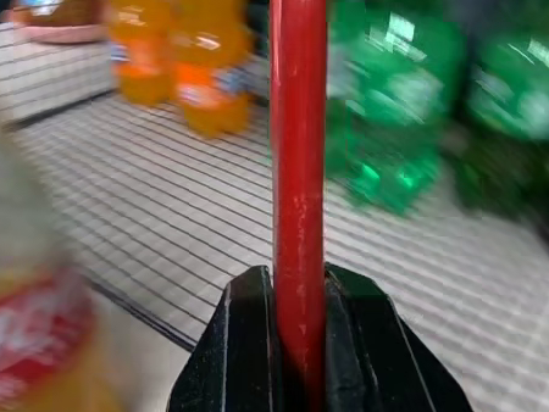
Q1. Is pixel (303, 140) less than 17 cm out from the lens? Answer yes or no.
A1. yes

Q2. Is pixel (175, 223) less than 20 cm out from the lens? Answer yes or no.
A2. no

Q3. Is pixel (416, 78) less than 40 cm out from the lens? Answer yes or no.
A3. yes

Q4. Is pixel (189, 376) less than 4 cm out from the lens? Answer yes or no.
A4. no

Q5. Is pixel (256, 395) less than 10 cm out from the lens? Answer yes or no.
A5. yes

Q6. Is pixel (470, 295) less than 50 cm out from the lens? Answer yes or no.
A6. yes

